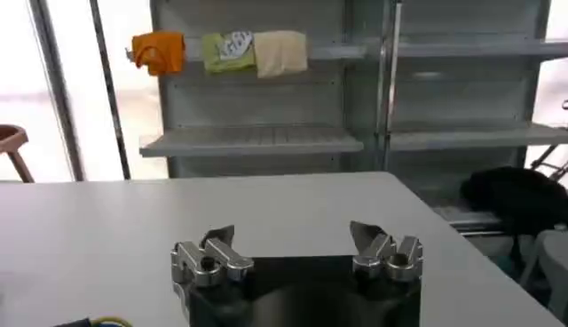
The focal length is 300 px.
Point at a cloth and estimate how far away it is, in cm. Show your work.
Location: (280, 48)
Opposite edges: (256, 56), (306, 50)
Apparent size = sqrt((306 - 256)^2 + (56 - 50)^2) = 50 px
Actual size: about 18.7 cm
Depth = focal length * actual size / apparent size = 300 * 18.7 / 50 = 112.2 cm
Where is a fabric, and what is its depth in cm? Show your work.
Location: (227, 49)
Opposite edges: (203, 54), (252, 49)
Apparent size = sqrt((252 - 203)^2 + (54 - 49)^2) = 49 px
Actual size: about 17.9 cm
Depth = focal length * actual size / apparent size = 300 * 17.9 / 49 = 109.6 cm
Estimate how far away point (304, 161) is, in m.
1.560
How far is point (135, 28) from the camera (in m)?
1.554
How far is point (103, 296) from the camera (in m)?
0.319
